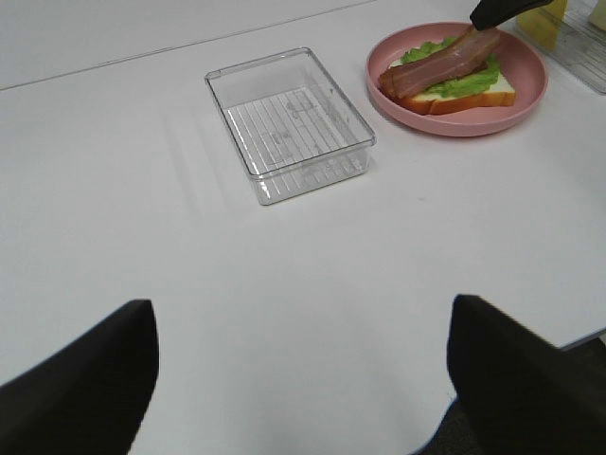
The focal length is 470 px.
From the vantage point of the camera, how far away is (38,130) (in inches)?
22.63

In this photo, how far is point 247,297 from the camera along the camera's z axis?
16.06 inches

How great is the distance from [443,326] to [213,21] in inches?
22.73

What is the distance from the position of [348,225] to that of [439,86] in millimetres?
215

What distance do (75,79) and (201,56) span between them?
0.173 m

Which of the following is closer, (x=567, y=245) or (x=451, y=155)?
(x=567, y=245)

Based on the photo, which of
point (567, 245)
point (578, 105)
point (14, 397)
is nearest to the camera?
point (14, 397)

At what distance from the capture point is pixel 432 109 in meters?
0.539

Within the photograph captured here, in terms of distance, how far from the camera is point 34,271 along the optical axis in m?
0.437

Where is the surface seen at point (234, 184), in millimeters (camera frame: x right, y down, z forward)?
(-72, -24, 498)

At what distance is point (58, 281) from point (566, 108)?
574 mm

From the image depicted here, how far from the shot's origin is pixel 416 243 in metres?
0.436

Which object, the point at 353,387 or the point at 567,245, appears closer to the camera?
the point at 353,387

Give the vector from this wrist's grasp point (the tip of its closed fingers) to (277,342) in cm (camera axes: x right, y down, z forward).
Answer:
(-1.9, 7.8, 25.8)

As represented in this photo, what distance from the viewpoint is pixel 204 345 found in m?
0.380

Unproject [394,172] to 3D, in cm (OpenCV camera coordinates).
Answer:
(9.9, -3.7, 49.9)

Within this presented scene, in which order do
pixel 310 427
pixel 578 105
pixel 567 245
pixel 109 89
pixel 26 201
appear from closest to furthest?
pixel 310 427 → pixel 567 245 → pixel 26 201 → pixel 578 105 → pixel 109 89

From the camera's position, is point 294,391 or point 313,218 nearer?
point 294,391

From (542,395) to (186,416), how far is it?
31.7cm

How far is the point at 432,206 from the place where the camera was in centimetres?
46.4

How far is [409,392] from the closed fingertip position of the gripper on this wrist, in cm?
26.3

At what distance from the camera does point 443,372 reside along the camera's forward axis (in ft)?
1.169

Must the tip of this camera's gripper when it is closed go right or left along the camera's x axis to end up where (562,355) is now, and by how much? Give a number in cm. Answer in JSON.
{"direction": "right", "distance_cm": 4.9}

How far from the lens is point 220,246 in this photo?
0.445 m

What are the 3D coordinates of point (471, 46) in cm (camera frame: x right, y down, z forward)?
(19.5, -18.3, 54.0)

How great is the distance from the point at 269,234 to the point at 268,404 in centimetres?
15.9

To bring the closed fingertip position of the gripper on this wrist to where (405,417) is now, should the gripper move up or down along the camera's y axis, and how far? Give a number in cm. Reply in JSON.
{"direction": "down", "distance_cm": 11.9}
